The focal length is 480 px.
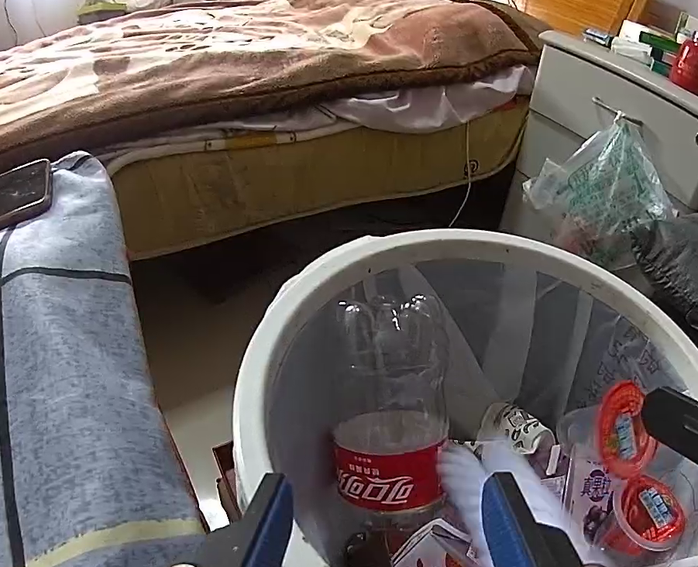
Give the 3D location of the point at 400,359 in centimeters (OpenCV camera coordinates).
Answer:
(2.3, 3.4, 21.2)

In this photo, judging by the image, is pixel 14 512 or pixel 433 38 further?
pixel 433 38

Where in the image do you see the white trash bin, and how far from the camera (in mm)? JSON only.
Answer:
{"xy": [268, 370], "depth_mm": 189}

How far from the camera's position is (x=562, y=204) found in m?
0.76

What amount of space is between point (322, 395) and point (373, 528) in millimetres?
71

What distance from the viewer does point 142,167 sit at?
2.073ft

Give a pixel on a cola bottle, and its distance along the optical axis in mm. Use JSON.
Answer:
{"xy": [388, 448], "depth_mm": 212}

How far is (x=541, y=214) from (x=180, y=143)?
1.976ft

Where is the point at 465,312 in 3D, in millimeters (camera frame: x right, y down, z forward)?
(73, 17, 293)

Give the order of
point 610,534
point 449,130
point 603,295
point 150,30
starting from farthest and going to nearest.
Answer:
point 150,30 > point 449,130 > point 603,295 > point 610,534

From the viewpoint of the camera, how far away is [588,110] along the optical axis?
27.93 inches

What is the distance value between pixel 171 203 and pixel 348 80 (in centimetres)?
33.6

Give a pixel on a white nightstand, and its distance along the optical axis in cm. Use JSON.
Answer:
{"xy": [640, 115], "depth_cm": 62.3}

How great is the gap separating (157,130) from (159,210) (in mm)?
120

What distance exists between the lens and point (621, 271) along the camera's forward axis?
686 millimetres

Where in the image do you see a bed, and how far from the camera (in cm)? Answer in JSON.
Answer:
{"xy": [159, 76], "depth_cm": 77.6}

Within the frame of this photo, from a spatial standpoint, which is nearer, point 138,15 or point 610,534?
point 610,534

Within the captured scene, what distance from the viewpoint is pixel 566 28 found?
1.04m

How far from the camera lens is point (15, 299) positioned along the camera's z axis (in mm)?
204

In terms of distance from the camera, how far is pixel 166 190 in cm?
66.5

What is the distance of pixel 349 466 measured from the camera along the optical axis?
8.46 inches

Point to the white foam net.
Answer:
[465, 471]
